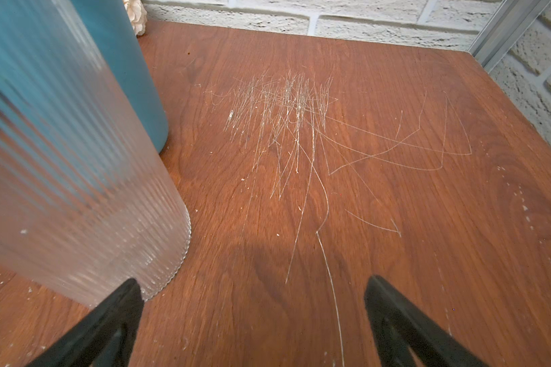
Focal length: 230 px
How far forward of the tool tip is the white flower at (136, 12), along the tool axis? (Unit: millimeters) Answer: 328
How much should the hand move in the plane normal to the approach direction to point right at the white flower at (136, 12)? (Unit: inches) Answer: 6.5 left / 4.7 up
